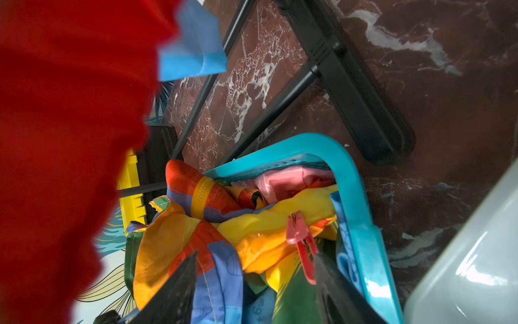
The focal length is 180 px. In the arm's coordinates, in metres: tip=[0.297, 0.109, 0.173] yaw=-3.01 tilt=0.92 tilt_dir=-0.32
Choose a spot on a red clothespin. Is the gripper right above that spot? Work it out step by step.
Red clothespin: pixel (301, 241)
Spot straight below the gripper: (304, 235)
Gap right in the image: about -0.002 m
Gap up in the image: about -0.004 m
Image right, in the arm's axes = (cos(yaw), sin(yaw)) = (cos(-3.01), sin(-3.01)) = (-0.991, -0.131)
Image up, in the arm's axes = (-sin(yaw), cos(yaw)) = (0.131, -0.991)
Move = gap right * image right + gap up * image up = -0.002 * (-0.991, -0.131) + (-0.004) * (0.131, -0.991) = (0.001, 0.004) m
Target = tip + move = (0.297, 0.109) + (0.001, 0.004) = (0.298, 0.113) m
Length of the move = sqrt(0.001^2 + 0.004^2) = 0.004 m
Lined up (within 0.02 m)? 0.004 < 0.02, so yes
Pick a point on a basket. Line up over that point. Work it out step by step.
Basket: pixel (350, 173)
Spot straight below the gripper: (304, 235)
Gap right in the image: about 0.021 m
Gap up in the image: about 0.041 m
Image right, in the arm's axes = (cos(yaw), sin(yaw)) = (cos(-3.01), sin(-3.01)) = (-0.991, -0.131)
Image up, in the arm's axes = (-sin(yaw), cos(yaw)) = (0.131, -0.991)
Move = gap right * image right + gap up * image up = 0.021 * (-0.991, -0.131) + 0.041 * (0.131, -0.991) = (-0.015, -0.043) m
Target = tip + move = (0.297, 0.109) + (-0.015, -0.043) = (0.282, 0.066) m
Length of the move = sqrt((-0.015)^2 + (-0.043)^2) = 0.046 m
Lined up already (within 0.02 m)? 0.046 >= 0.02, so no
